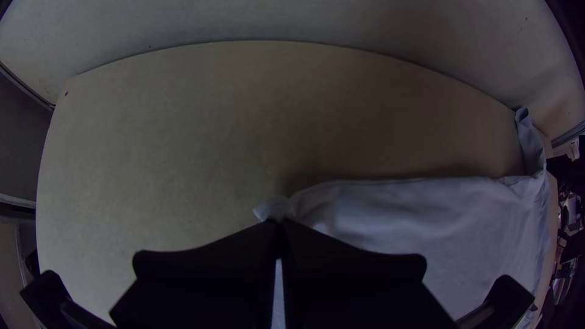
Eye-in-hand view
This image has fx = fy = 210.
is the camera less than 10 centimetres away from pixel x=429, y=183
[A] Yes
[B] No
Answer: B
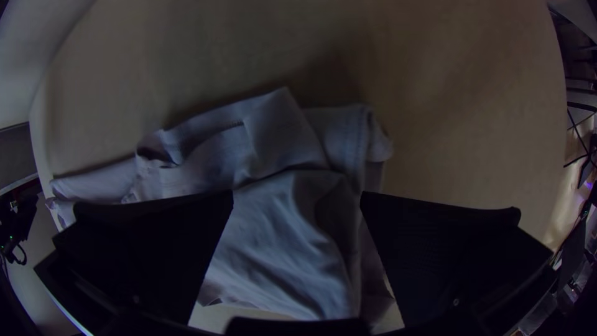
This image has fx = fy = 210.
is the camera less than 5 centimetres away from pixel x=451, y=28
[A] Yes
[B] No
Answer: B
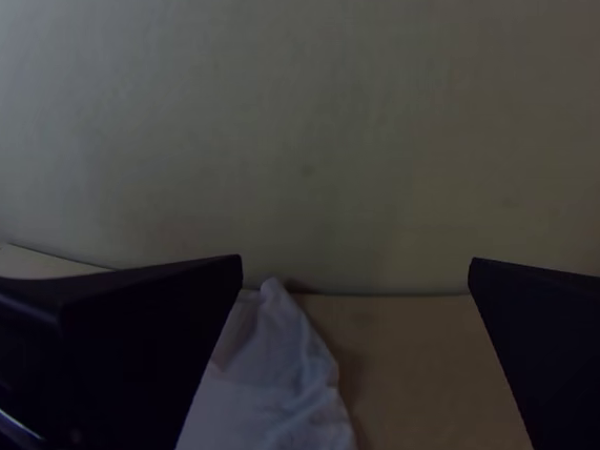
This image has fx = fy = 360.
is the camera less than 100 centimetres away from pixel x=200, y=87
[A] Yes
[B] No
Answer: A
